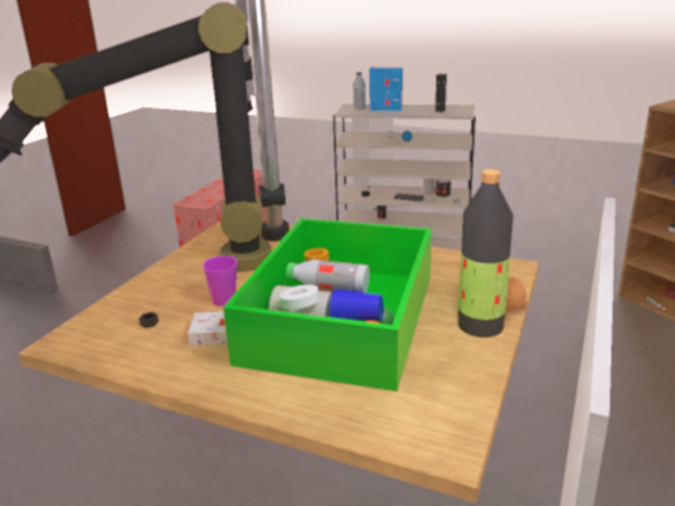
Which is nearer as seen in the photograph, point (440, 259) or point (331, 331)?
point (331, 331)

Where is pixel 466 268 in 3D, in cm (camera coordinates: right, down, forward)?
(23.4, 2.8, 109.6)

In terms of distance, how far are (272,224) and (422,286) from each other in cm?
48.8

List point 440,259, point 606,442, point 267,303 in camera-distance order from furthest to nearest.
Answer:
point 606,442 > point 440,259 > point 267,303

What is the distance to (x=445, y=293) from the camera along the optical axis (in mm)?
1284

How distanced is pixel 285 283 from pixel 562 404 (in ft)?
4.496

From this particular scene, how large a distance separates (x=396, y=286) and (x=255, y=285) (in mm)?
337

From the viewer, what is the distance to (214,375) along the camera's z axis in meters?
1.062

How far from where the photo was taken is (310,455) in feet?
6.618

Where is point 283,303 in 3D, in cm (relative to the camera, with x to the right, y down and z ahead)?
(-9.6, 9.1, 109.5)

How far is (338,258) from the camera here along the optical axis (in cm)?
138.1

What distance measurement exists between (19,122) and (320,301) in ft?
2.374

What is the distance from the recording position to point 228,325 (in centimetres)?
104.4

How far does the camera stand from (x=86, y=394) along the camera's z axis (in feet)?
7.653

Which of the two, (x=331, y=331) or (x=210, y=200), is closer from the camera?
(x=331, y=331)

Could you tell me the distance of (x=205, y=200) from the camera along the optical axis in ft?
9.014

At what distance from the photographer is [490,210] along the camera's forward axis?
1.034 metres
